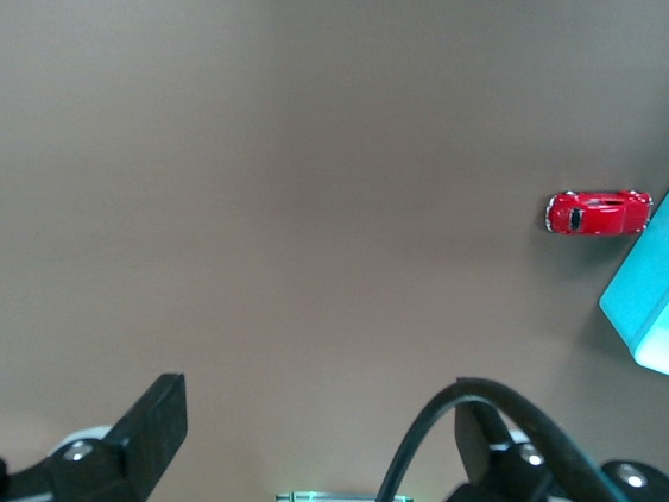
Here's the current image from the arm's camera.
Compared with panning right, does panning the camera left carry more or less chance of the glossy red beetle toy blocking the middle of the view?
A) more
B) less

B

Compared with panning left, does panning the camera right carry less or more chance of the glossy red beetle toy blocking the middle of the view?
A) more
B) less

A

